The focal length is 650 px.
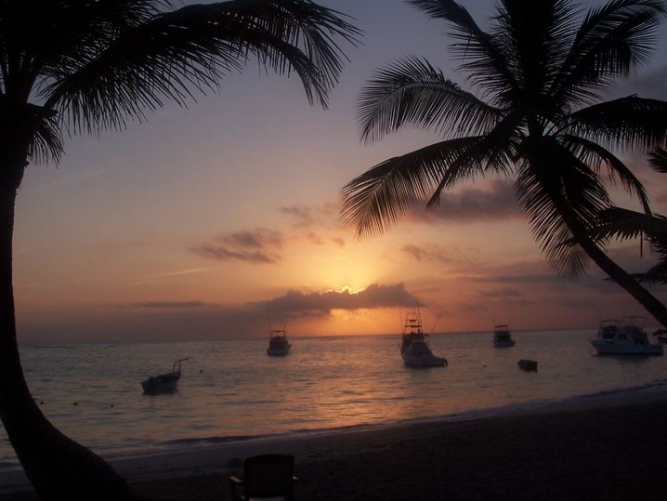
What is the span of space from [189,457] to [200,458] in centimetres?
57

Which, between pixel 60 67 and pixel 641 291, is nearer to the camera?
pixel 60 67

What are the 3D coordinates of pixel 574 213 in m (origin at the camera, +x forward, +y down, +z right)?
(7.98, -0.45, 2.94)

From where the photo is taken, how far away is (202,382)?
51.6 metres

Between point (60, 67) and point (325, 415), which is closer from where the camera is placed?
point (60, 67)

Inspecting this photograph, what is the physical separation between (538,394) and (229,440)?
20.8 m

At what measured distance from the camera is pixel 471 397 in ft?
115

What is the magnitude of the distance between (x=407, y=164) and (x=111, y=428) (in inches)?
817

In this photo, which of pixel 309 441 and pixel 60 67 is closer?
pixel 60 67

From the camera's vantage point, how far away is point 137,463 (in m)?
15.4

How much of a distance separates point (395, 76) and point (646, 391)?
28.1 meters

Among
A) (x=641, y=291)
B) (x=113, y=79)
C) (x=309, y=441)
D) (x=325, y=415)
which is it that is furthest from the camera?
(x=325, y=415)

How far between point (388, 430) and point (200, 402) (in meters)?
18.2

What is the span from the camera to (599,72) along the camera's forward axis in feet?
27.6

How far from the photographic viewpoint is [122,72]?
18.3 ft

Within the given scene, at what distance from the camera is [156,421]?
2670 cm

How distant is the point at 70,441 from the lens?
5.46 meters

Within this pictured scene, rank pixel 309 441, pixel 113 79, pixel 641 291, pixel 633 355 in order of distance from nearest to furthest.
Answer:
1. pixel 113 79
2. pixel 641 291
3. pixel 309 441
4. pixel 633 355

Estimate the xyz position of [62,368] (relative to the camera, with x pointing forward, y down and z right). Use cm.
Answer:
(7550, 1384, -3176)

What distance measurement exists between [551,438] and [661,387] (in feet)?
82.1

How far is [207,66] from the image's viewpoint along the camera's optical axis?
537 cm

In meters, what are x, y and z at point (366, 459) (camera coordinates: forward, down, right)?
(11.95, 3.83, 0.60)

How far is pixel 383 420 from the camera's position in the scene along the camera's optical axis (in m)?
25.6
